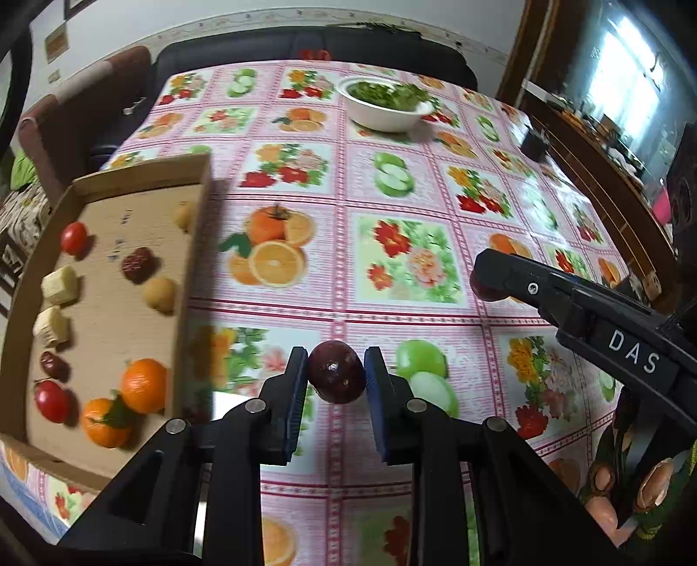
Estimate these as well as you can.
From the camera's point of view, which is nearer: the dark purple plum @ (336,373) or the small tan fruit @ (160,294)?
The nearer one is the dark purple plum.
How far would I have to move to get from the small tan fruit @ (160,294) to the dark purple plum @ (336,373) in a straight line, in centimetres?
About 13.7 cm.
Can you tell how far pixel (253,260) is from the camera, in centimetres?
21.2 cm from the camera.
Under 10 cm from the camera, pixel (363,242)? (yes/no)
No
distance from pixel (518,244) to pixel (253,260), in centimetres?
I get 28.8 cm.
